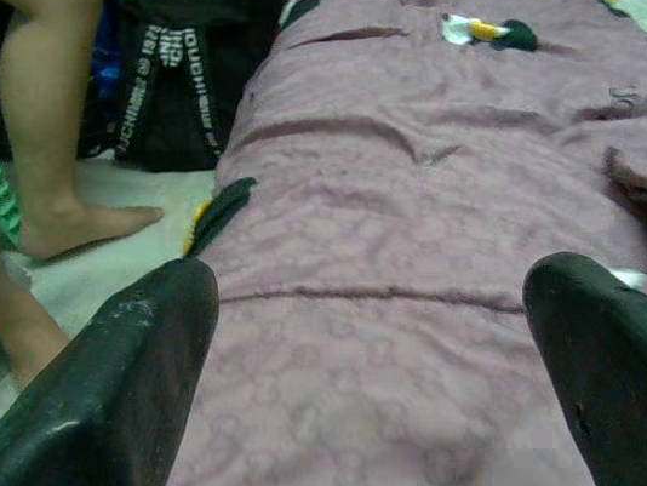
point <64, 216> distance to camera: 82.6 cm.
Distance (point <421, 415>, point <84, 297>): 77.9 cm.
point <597, 85> z-depth: 47.0 cm.
